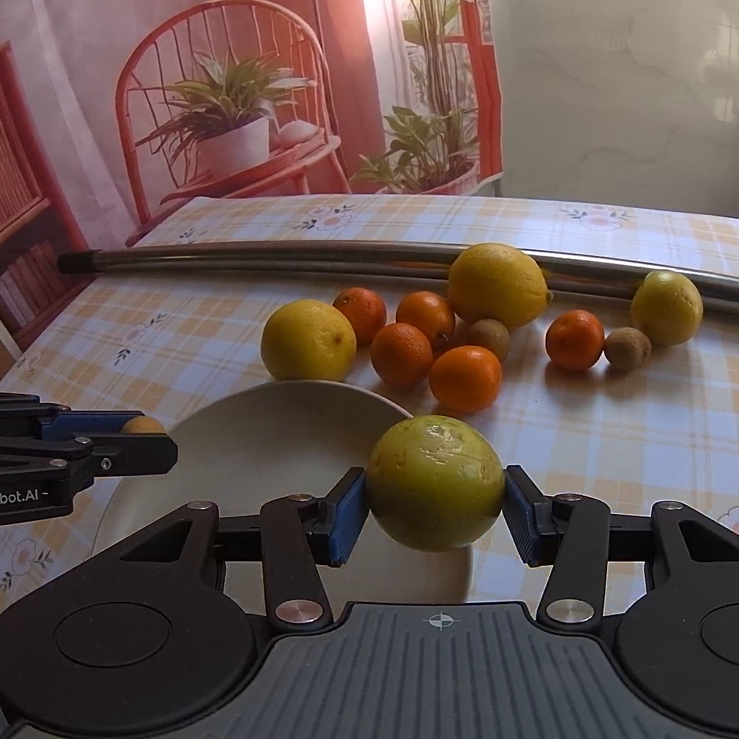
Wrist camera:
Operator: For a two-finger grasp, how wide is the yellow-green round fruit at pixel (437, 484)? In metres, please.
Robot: 0.039 m.
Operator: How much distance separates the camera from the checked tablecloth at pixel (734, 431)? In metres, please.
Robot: 0.216 m.
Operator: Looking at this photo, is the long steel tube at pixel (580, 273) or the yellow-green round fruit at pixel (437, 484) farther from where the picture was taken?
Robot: The long steel tube.
